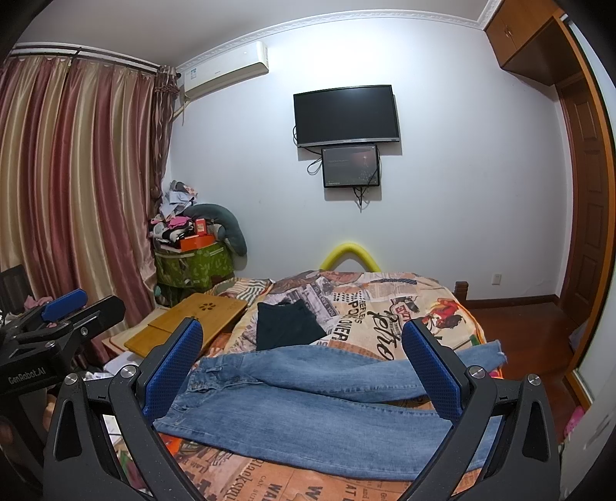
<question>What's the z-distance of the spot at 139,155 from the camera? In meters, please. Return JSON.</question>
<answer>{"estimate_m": 1.63}</answer>
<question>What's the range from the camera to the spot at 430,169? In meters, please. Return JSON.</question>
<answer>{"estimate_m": 1.44}</answer>
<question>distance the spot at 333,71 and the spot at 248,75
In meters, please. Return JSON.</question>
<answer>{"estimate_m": 0.72}</answer>
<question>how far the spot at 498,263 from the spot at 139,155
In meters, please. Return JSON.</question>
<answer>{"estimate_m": 3.19}</answer>
